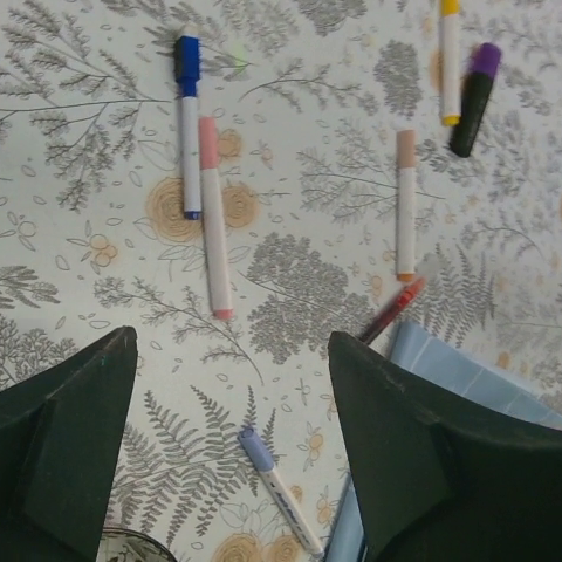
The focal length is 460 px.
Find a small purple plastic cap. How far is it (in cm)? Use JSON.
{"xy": [487, 57], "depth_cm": 41.0}
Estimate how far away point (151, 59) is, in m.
0.26
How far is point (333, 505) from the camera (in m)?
0.35
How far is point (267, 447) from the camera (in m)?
0.32
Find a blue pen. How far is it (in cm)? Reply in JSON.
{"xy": [189, 46], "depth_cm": 26.0}
